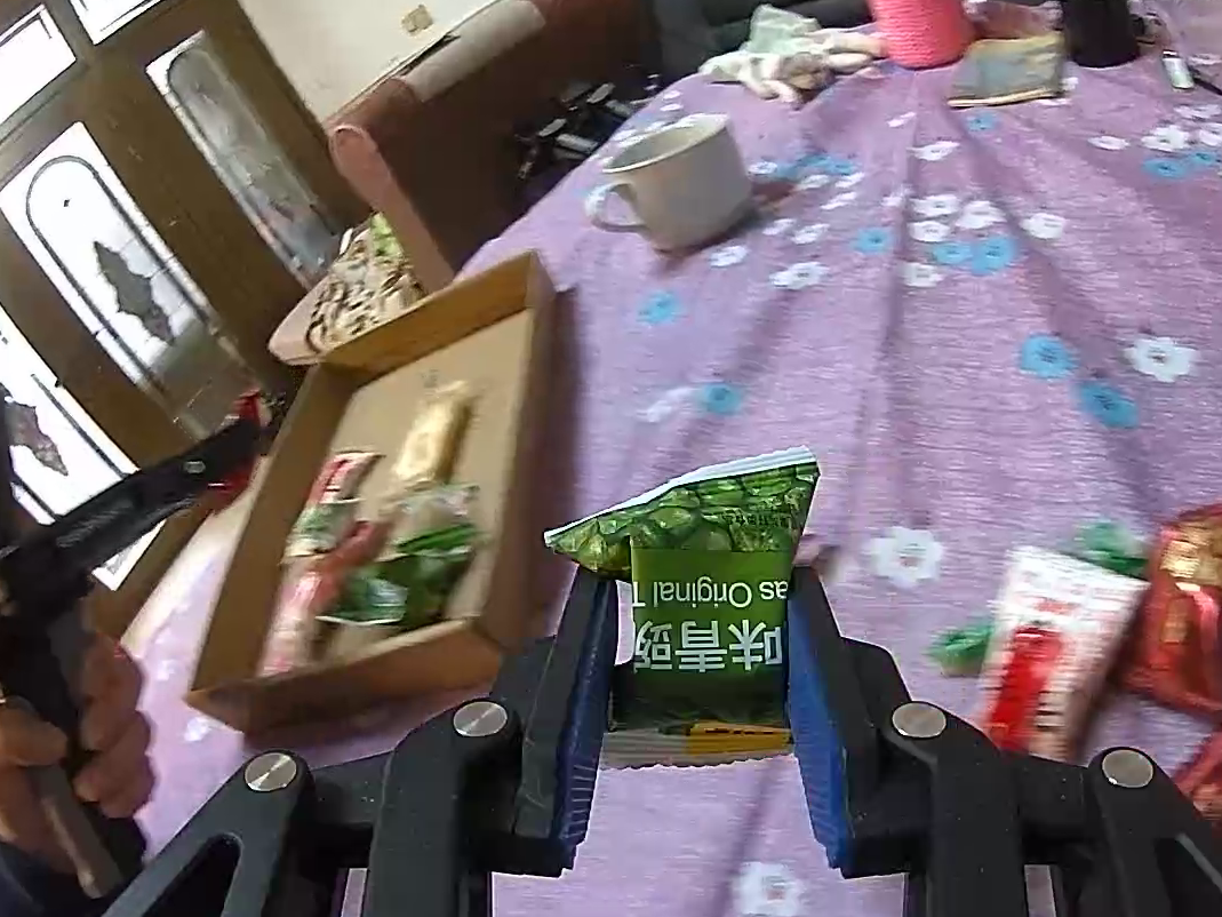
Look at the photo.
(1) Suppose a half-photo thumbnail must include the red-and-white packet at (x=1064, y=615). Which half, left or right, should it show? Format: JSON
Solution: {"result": "right"}
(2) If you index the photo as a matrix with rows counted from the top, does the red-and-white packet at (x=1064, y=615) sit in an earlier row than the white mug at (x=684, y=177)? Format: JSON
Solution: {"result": "no"}
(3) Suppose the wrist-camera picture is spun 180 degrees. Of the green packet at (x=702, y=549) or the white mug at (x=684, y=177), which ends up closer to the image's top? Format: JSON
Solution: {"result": "the green packet"}
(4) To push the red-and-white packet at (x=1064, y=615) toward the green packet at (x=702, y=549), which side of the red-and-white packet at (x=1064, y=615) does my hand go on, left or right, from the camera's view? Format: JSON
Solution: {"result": "right"}
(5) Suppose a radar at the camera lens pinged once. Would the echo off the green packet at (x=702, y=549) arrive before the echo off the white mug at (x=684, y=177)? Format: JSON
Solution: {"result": "yes"}
